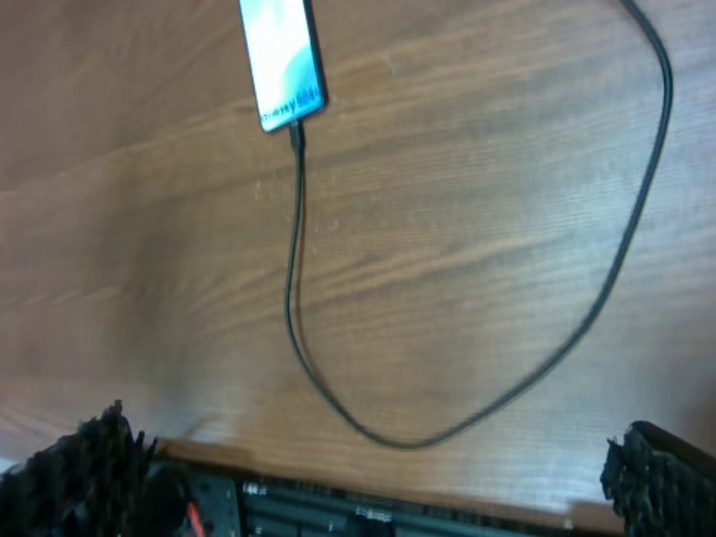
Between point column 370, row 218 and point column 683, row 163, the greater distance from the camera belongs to point column 370, row 218.
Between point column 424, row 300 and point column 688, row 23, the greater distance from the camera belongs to point column 424, row 300.
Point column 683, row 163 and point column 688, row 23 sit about 8.0 cm from each other.
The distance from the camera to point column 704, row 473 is 6.9 cm.
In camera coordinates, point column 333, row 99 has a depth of 41.2 cm.
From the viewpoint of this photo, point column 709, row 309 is 27.1 cm away.
